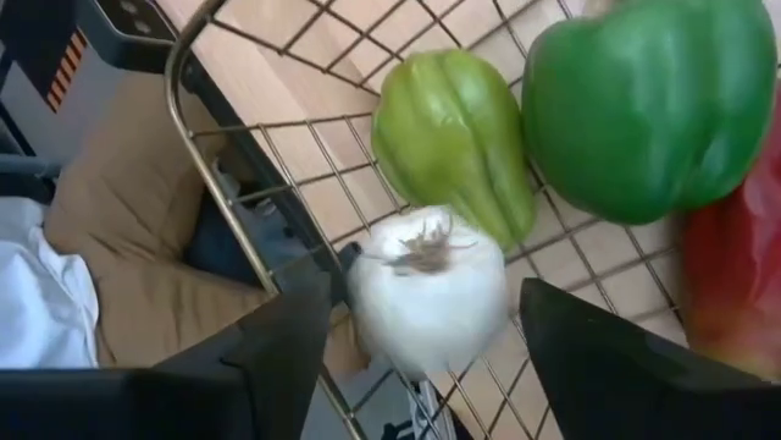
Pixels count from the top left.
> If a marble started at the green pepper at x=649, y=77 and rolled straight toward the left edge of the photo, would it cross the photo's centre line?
Yes
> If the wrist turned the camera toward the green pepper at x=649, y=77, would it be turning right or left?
Right
